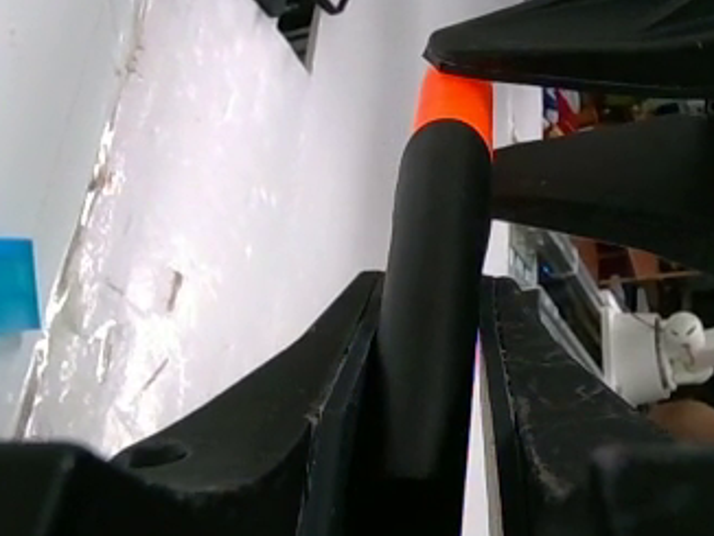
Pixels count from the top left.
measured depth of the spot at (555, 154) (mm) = 181
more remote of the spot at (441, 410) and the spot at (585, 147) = spot at (585, 147)
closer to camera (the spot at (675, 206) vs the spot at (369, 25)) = spot at (675, 206)
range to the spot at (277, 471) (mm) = 67
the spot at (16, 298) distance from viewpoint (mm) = 294
